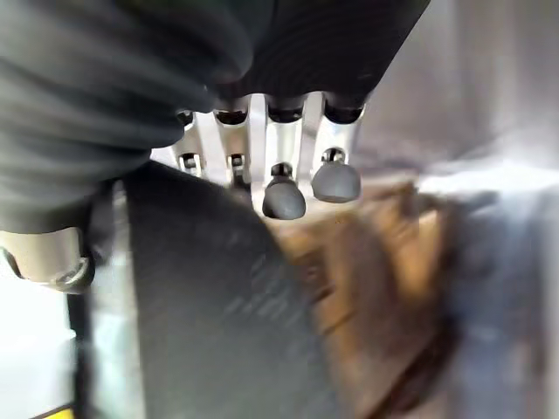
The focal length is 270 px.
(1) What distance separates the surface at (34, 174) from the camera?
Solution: 5 centimeters
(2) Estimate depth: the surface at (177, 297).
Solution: 7 centimeters
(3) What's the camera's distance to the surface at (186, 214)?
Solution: 7 centimeters
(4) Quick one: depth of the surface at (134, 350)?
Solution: 6 centimeters
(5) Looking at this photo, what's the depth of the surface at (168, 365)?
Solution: 6 centimeters
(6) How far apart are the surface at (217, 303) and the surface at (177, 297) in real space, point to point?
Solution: 1 centimeter
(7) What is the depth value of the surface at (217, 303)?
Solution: 7 centimeters
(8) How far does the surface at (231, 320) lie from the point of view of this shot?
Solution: 7 centimeters
